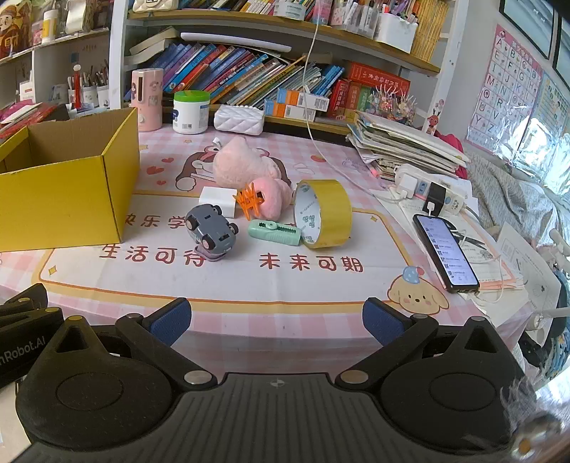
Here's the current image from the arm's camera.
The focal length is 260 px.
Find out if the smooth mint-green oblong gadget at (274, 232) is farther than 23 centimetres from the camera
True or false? True
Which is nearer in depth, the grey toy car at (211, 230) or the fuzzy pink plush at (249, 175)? The grey toy car
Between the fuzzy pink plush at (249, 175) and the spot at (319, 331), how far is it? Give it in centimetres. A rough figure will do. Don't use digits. Twenty-four centimetres
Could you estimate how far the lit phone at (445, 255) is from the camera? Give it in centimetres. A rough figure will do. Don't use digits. Thirty-five centimetres
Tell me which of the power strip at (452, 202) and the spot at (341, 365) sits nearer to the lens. The spot at (341, 365)
